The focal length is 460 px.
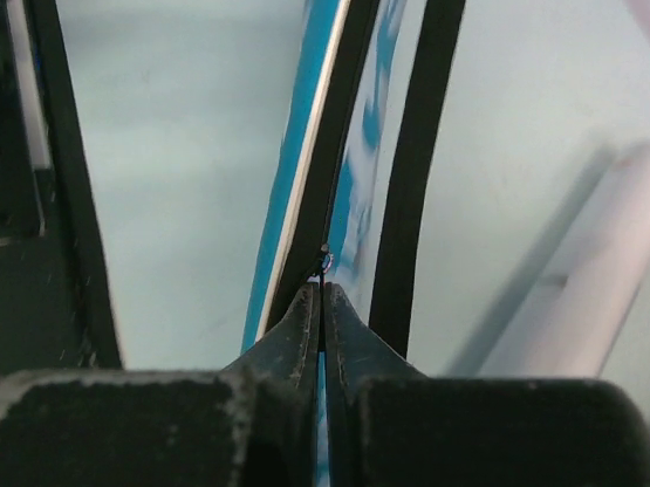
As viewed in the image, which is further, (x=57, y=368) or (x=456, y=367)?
(x=456, y=367)

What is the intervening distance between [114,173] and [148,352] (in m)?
0.12

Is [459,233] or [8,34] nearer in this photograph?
[8,34]

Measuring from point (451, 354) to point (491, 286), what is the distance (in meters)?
0.07

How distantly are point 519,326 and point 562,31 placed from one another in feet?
1.37

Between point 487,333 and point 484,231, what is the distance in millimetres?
86

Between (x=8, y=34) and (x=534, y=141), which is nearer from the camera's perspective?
(x=8, y=34)

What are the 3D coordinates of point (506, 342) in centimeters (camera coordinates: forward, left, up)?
(30.0, -11.9, -6.5)

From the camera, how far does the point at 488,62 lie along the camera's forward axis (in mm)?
466

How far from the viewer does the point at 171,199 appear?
29.6cm

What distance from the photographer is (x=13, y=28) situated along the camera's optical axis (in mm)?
297

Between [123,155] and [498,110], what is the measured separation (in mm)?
342

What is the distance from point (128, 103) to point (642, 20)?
0.67 m

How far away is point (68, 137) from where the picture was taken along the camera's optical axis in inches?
11.26

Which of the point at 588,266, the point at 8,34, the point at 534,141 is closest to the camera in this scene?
the point at 8,34

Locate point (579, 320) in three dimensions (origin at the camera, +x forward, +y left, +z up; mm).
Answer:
(306, -171, -52)

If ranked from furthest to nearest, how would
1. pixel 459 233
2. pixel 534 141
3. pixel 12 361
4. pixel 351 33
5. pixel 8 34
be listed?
1. pixel 534 141
2. pixel 459 233
3. pixel 8 34
4. pixel 12 361
5. pixel 351 33

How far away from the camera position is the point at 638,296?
421mm

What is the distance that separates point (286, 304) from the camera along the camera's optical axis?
5.74 inches

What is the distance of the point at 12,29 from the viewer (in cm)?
29.6

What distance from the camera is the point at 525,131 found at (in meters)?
0.45

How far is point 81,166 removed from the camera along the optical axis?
28.2 cm

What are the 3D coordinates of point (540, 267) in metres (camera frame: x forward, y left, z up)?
(0.387, -0.183, -0.020)
